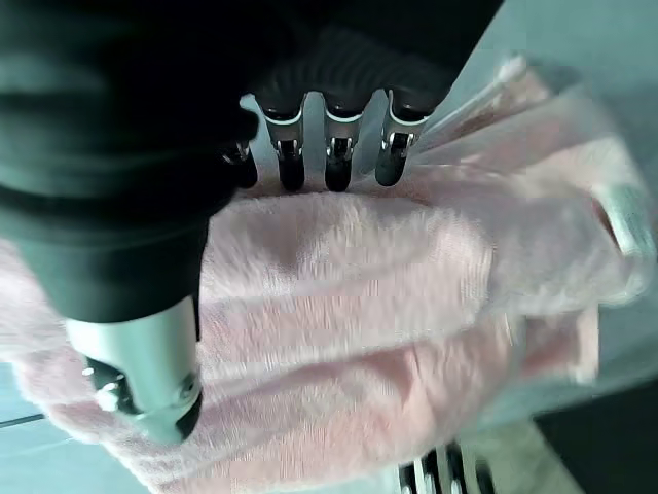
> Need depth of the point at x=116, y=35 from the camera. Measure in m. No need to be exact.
The depth of the point at x=116, y=35 is 0.04 m.
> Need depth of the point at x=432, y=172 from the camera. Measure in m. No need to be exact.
The depth of the point at x=432, y=172 is 0.17 m.
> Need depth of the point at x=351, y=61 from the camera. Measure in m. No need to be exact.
The depth of the point at x=351, y=61 is 0.07 m.
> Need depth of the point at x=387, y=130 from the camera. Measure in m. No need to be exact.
The depth of the point at x=387, y=130 is 0.13 m.
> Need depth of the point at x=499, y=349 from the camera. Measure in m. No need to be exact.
The depth of the point at x=499, y=349 is 0.24 m.
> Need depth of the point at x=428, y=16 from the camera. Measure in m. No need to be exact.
The depth of the point at x=428, y=16 is 0.06 m.
